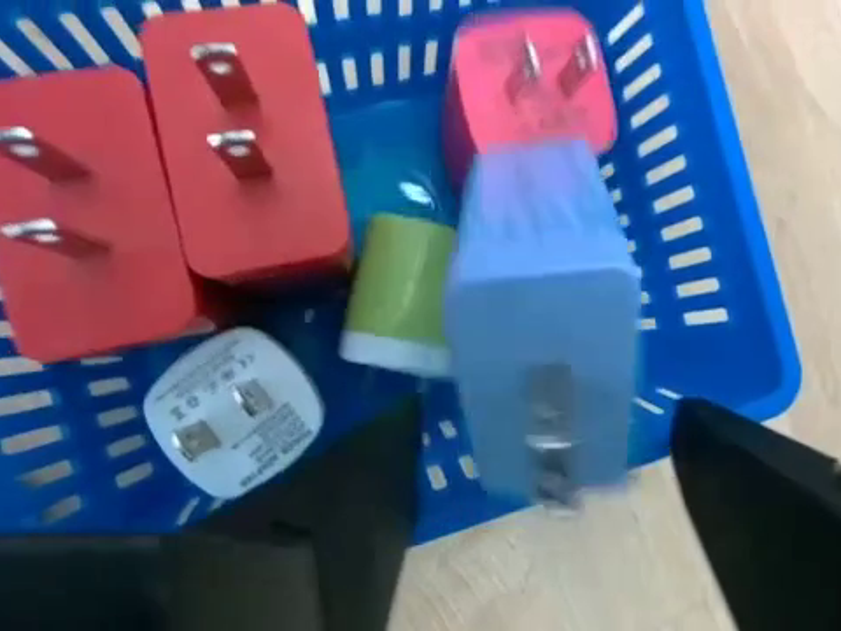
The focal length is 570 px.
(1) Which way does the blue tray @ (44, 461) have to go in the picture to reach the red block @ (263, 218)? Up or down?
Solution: Up
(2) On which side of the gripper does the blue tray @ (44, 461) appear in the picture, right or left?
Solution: Left
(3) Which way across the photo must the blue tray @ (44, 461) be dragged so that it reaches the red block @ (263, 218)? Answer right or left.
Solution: Right
